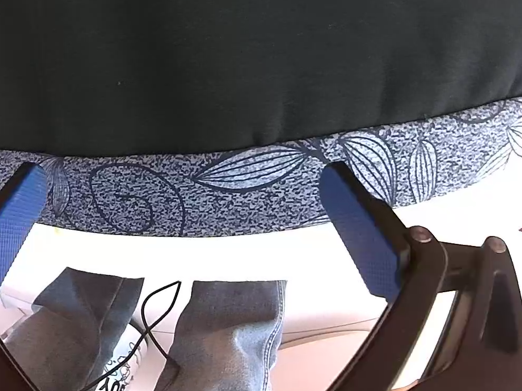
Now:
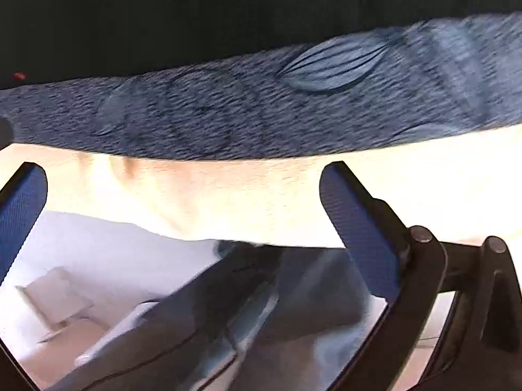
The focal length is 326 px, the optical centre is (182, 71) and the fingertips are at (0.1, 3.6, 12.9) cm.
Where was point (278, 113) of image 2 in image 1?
[198, 205]
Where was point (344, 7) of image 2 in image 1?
[268, 116]
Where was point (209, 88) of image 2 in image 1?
[130, 181]
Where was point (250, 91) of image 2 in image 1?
[171, 186]
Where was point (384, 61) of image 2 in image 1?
[300, 167]
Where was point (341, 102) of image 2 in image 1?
[257, 197]
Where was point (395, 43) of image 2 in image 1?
[313, 153]
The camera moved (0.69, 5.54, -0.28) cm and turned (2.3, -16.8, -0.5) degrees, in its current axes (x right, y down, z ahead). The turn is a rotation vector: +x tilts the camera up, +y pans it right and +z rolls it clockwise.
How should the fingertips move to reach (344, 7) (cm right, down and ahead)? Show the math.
In image 1: (268, 116)
Lens distortion: too large to triangulate
Depth ≈ 12.9 cm
Right of the camera ≈ 7.2 cm
Down from the camera ≈ -2.8 cm
From the fingertips = (right, down, depth) − fingertips = (7.2, -2.8, 12.9) − (0.1, 3.6, 12.9) = (7.1, -6.4, 0.0) cm
Would closing now pinch that exact spot? no
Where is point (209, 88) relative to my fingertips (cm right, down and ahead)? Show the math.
In image 1: (130, 181)
Lens distortion: small
Without the rotation = (130, 181) rotated by (-2.3, 16.8, 0.5) degrees = (225, 195)
Shift in y = 195 − 88 = 107 px
Pixels from centre = 195 − 71 = 124 px
Depth = (focal length × move down − pixels from centre × move ahead) / shift = (326 × 5.54 − 124 × (-0.28)) / 107 = (1806.04 − (-34.72)) / 107 = 1840.76 / 107 = 17.2 cm
Right of the camera = (x − centre x) × depth / focal length = (209 − 182) × 17.2 / 326 = 1.4 cm
Down from the camera = (y − centre y) × depth / focal length = (88 − 71) × 17.2 / 326 = 0.9 cm
From the fingertips = (right, down, depth) − fingertips = (1.4, 0.9, 17.2) − (0.1, 3.6, 12.9) = (1.3, -2.7, 4.3) cm
Would closing now pinch that exact spot? no
